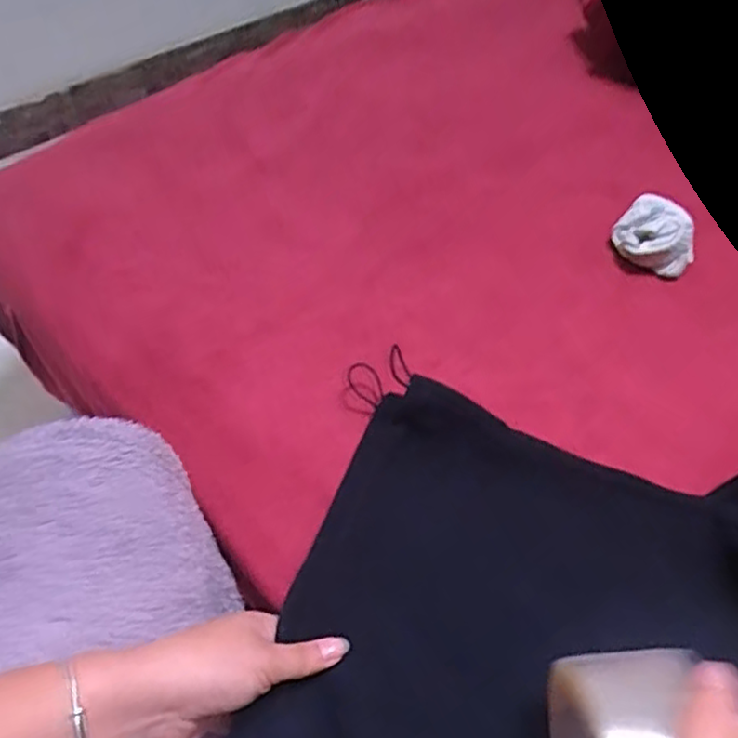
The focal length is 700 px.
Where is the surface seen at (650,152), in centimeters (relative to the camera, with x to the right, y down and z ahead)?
(28.9, -22.2, 71.4)

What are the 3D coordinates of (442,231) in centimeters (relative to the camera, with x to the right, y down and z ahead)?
(7.1, -13.2, 66.7)

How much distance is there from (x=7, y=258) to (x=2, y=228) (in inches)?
1.95

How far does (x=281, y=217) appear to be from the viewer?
682mm

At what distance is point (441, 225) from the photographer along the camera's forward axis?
26.60 inches

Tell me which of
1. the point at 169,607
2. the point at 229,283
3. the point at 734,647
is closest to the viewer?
the point at 734,647

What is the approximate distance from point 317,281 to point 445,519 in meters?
0.26

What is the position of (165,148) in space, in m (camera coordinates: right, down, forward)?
(-0.208, -0.226, 0.712)

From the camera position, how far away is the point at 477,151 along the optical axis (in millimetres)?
732

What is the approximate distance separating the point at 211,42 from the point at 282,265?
95.5 centimetres

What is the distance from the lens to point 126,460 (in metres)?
0.46

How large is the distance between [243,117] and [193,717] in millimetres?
601

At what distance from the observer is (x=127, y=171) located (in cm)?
69.0

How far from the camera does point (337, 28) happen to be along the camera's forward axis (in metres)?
0.91

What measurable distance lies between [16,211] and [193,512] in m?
0.42

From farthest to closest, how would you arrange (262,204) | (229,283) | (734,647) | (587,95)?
(587,95) → (262,204) → (229,283) → (734,647)

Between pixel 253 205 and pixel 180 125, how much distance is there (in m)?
0.15

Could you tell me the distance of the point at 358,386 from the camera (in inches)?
21.16

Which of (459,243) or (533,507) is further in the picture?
(459,243)

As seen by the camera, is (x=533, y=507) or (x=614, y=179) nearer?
(x=533, y=507)

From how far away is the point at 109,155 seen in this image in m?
0.71

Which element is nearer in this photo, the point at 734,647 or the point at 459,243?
the point at 734,647

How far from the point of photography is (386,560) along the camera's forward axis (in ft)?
1.52
